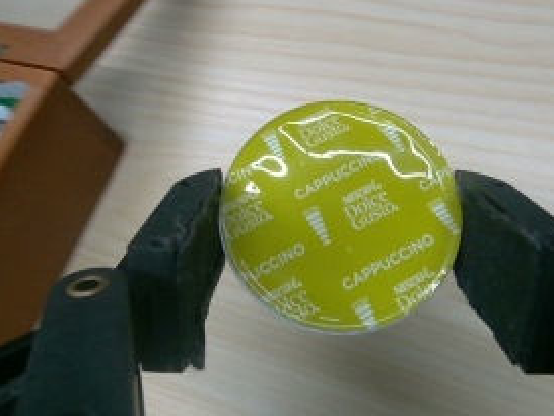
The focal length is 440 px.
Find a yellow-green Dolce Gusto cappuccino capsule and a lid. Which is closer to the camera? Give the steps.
Yellow-green Dolce Gusto cappuccino capsule: at (341, 218), depth ≈ 8.3 cm
Lid: at (59, 47), depth ≈ 15.9 cm
Comparison: 8.3 < 15.9
Closer to the camera: yellow-green Dolce Gusto cappuccino capsule
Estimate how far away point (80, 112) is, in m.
0.163
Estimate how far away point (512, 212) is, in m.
0.074
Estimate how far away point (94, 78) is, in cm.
21.6
